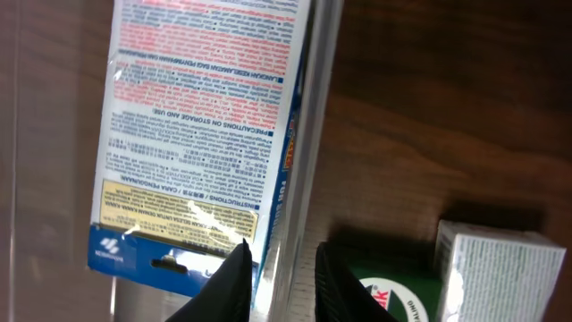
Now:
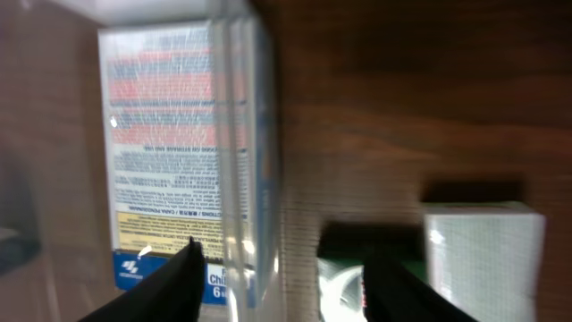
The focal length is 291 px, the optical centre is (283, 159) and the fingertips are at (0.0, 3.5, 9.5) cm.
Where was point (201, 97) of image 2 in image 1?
[236, 64]
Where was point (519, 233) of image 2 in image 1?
[543, 266]
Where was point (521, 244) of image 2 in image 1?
[542, 277]
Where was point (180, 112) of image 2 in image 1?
[206, 75]
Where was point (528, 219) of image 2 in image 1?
[556, 253]
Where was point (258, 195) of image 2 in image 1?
[276, 185]
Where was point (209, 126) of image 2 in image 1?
[238, 99]
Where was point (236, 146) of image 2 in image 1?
[264, 127]
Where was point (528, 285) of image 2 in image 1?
[540, 318]
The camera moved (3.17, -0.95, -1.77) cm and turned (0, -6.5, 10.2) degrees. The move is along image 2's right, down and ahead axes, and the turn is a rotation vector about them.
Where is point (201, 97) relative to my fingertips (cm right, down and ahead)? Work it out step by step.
Match in image 1: (236, 64)
Lens distortion: small
Corrected for the turn = (236, 64) rotated by (0, 6.5, -10.2) degrees = (253, 72)
Shift in x = 253 − 201 = 52 px
Pixels from centre = 253 − 283 = -30 px
Depth = (focal length × move right − pixels from centre × move ahead) / shift = (291 × 3.17 − (-30) × (-1.77)) / 52 = (922.47 − 53.1) / 52 = 869.37 / 52 = 16.7 cm
Right of the camera = (x − centre x) × depth / focal length = (201 − 283) × 16.7 / 291 = -4.7 cm
Down from the camera = (y − centre y) × depth / focal length = (97 − 159) × 16.7 / 291 = -3.6 cm
From the fingertips = (right, down, depth) − fingertips = (-4.7, -3.6, 16.7) − (0.0, 3.5, 9.5) = (-4.7, -7.1, 7.2) cm
Would closing now pinch that exact spot? no
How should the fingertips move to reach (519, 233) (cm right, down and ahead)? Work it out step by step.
Match in image 1: (543, 266)
Lens distortion: small
Corrected for the turn = (543, 266) rotated by (0, 6.5, -10.2) degrees = (627, 222)
Shift in x = 627 − 519 = 108 px
Pixels from centre = 627 − 283 = 344 px
Depth = (focal length × move right − pixels from centre × move ahead) / shift = (291 × 3.17 − 344 × (-1.77)) / 108 = (922.47 − (-608.88)) / 108 = 1531.35 / 108 = 14.2 cm
Right of the camera ≈ 11.7 cm
Down from the camera ≈ 3.7 cm
From the fingertips = (right, down, depth) − fingertips = (11.7, 3.7, 14.2) − (0.0, 3.5, 9.5) = (11.7, 0.2, 4.7) cm
Would closing now pinch that exact spot? no
